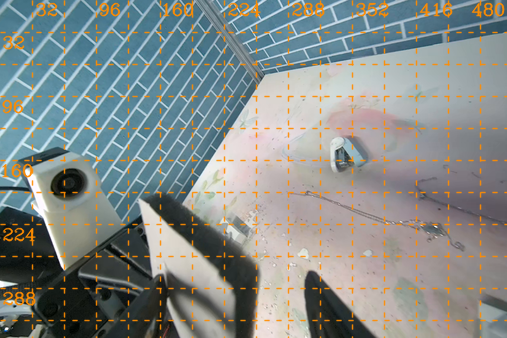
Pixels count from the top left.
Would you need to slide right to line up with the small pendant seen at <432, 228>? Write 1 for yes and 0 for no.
1

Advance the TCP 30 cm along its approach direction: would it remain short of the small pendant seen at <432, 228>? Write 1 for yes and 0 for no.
0

